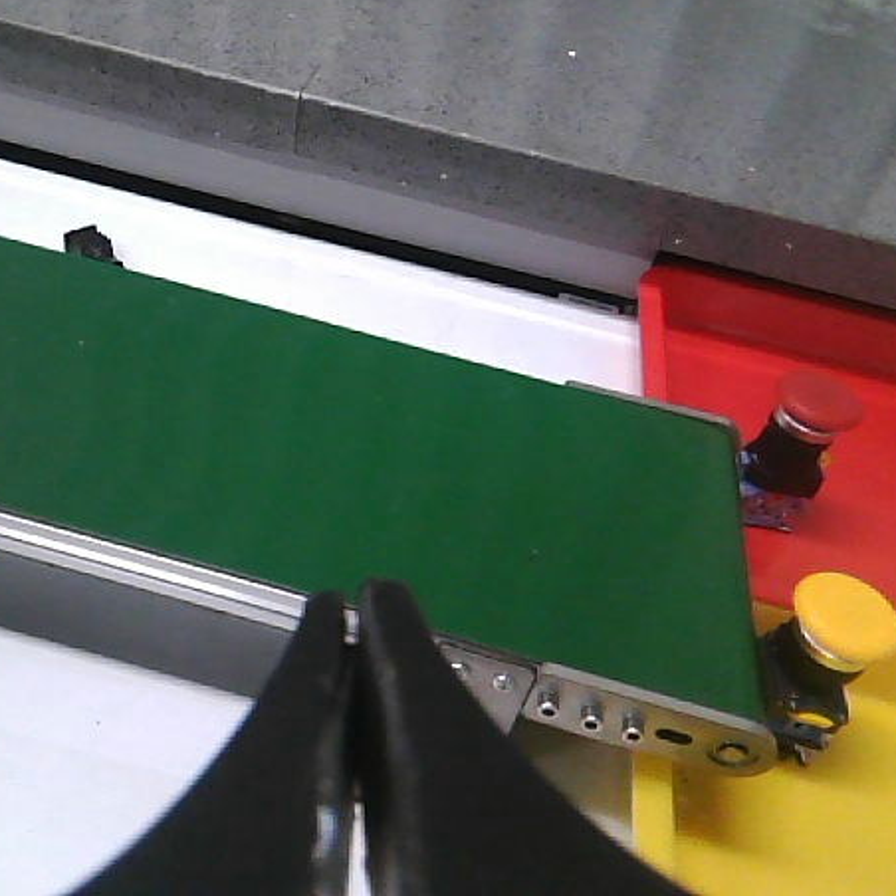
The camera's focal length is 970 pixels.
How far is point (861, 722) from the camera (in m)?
0.404
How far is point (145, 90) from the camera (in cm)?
57.0
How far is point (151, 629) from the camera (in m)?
0.358
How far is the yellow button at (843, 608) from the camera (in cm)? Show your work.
True size ≈ 3.4 cm
Edges: (827, 573), (869, 663)
Apparent size = √((869 − 827)² + (663 − 573)²) = 99 px
Distance = focal length × true size / apparent size = 970 × 3.4 / 99 = 33.3 cm
